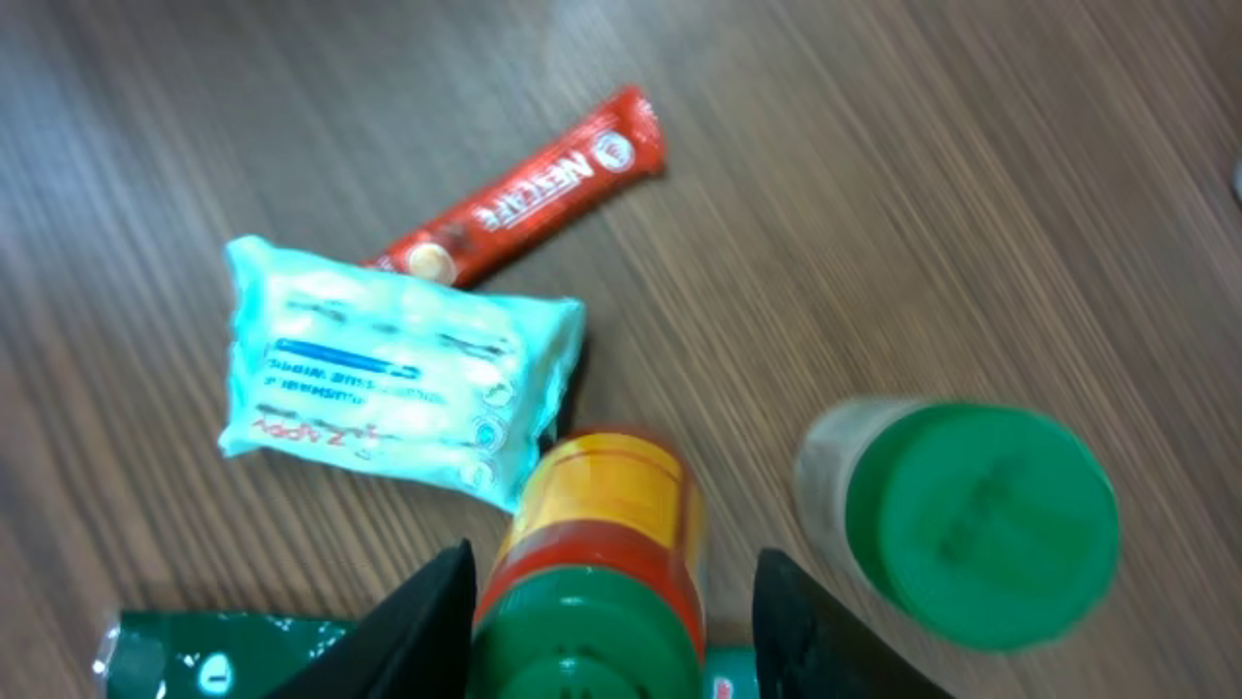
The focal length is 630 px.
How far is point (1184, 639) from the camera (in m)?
0.251
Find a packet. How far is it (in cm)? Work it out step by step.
Location: (398, 375)
Opposite edges: (233, 344), (558, 408)
Span in pixels = sqrt((558 - 233)**2 + (408 - 344)**2) = 331 px
Real span ~ 11.4 cm
Distance = focal length * real span / span in pixels = 630 * 11.4 / 331 = 21.7 cm
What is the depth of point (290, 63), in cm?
25.7
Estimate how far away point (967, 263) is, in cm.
25.8
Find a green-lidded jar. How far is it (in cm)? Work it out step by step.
Location: (955, 498)
Opposite edges: (950, 637), (963, 405)
Span in pixels = sqrt((963 - 950)**2 + (637 - 405)**2) = 232 px
Real span ~ 6.2 cm
Distance = focal length * real span / span in pixels = 630 * 6.2 / 232 = 16.8 cm
